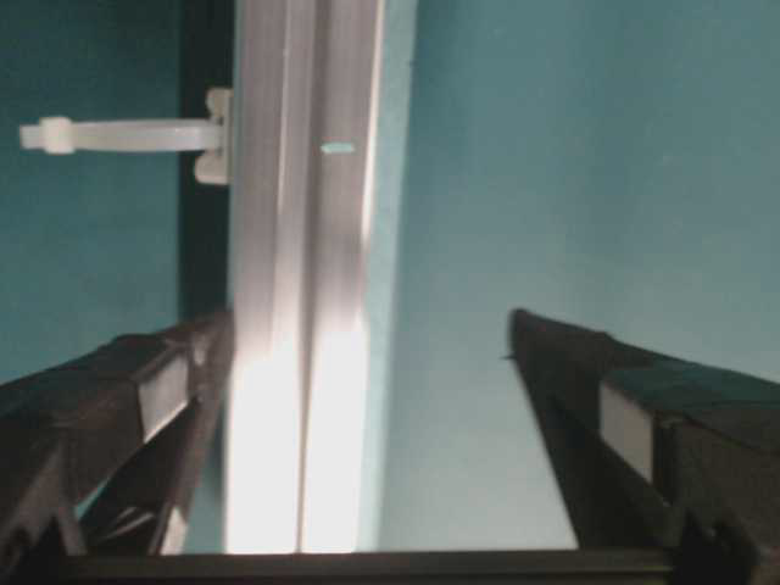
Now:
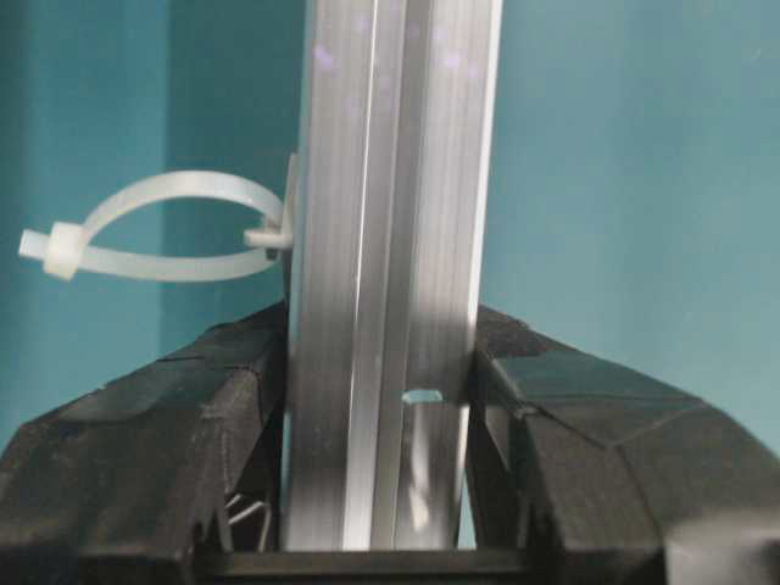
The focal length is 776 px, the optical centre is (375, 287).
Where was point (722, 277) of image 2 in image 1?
[679, 198]
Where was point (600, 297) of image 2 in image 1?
[543, 222]
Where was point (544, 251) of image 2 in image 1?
[479, 170]
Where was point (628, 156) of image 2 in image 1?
[572, 59]
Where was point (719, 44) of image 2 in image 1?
out of view
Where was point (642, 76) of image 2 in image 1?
out of view
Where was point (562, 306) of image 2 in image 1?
[501, 233]
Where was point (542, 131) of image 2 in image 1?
[475, 30]
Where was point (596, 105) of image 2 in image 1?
[535, 0]
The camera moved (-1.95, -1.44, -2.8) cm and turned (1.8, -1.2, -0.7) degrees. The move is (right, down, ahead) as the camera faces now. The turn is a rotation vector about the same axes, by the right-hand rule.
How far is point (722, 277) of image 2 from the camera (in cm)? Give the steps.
In image 1: (679, 198)
Lens distortion: small
Corrected for the turn = (679, 198) rotated by (-1.8, 1.2, 0.7) degrees = (698, 226)
Disparity in y = 226 − 277 = -51 px
Pixels from centre = 226 − 287 = -61 px
Depth = (focal length × move down − pixels from centre × move ahead) / disparity = (776 × (-1.44) − (-61) × (-2.8)) / (-51) = (-1117.44 − 170.8) / (-51) = -1288.24 / (-51) = 25.3 cm
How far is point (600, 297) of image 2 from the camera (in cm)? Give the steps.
In image 1: (543, 222)
Lens distortion: small
Corrected for the turn = (543, 222) rotated by (-1.8, 1.2, 0.7) degrees = (560, 248)
Disparity in y = 248 − 297 = -49 px
Pixels from centre = 248 − 287 = -39 px
Depth = (focal length × move down − pixels from centre × move ahead) / disparity = (776 × (-1.44) − (-39) × (-2.8)) / (-49) = (-1117.44 − 109.2) / (-49) = -1226.64 / (-49) = 25.0 cm
